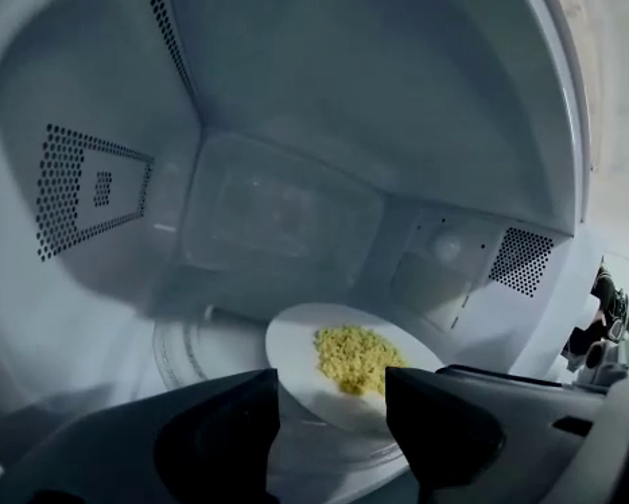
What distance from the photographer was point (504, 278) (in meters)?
0.15

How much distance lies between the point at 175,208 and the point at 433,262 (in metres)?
0.31

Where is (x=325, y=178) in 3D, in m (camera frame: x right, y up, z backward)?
(0.014, 0.107, -0.289)

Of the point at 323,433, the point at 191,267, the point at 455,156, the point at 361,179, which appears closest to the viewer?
the point at 323,433

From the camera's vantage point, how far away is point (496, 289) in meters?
0.15

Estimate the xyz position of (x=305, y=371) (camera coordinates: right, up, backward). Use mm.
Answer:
(-7, -74, -115)

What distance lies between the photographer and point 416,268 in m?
0.25

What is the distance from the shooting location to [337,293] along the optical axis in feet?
1.12

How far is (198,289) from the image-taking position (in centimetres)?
20.2

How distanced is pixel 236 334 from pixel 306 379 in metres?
0.07

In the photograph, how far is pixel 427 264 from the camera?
232 mm

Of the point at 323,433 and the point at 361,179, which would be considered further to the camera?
the point at 361,179

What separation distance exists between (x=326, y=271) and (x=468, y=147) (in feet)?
0.88

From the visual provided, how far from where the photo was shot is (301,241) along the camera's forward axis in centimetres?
30.9

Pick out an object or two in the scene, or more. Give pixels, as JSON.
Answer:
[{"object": "white plate", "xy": [310, 355]}]

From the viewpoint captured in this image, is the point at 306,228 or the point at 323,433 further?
the point at 306,228

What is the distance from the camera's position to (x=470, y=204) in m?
0.18

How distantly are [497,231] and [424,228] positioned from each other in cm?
9.5
